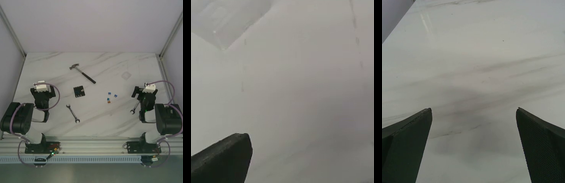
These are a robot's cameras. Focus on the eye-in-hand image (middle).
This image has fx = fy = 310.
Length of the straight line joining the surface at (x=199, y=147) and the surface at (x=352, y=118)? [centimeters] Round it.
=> roughly 11 centimeters
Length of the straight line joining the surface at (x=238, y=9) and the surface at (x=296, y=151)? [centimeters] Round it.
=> roughly 14 centimeters
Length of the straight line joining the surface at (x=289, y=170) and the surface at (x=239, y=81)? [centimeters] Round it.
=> roughly 8 centimeters
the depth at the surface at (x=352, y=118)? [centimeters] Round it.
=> roughly 22 centimeters
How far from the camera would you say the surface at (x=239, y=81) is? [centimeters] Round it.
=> roughly 25 centimeters
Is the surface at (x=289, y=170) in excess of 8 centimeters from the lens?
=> yes
